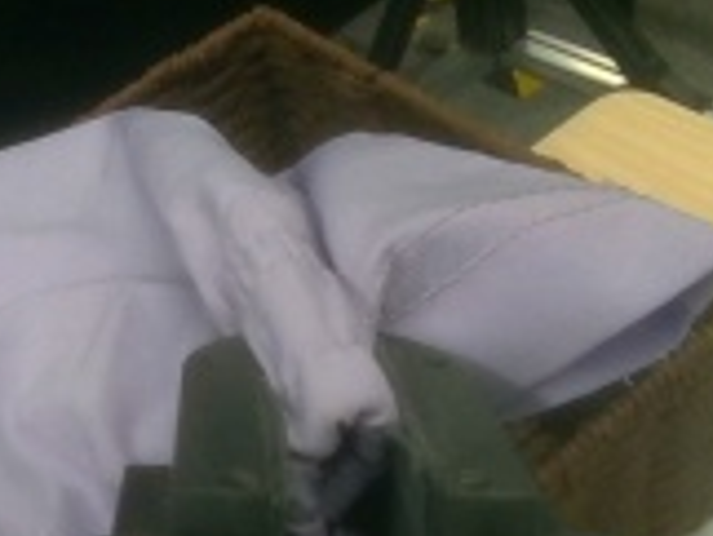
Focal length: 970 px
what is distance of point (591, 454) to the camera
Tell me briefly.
The camera is 267 millimeters from point (591, 454).

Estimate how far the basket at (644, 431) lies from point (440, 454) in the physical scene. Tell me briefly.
It comes to 217 millimeters.

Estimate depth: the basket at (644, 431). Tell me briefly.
It's 281 millimeters away.

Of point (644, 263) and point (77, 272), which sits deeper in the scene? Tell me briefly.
Point (77, 272) lies farther out.

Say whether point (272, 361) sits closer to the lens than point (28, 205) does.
yep

